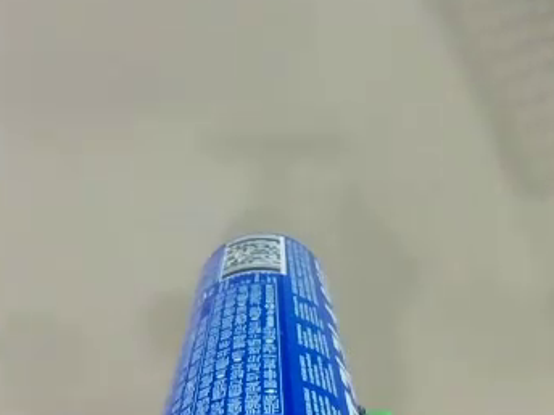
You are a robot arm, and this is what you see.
Let me know whether the point at column 316, row 139 is farther from the camera than 34 inches.
Answer:
no
Checking: how far is the point at column 16, row 4 from my camera right now?
Answer:
13.9 inches
The point at column 105, row 343 — depth?
Answer:
13.9 inches
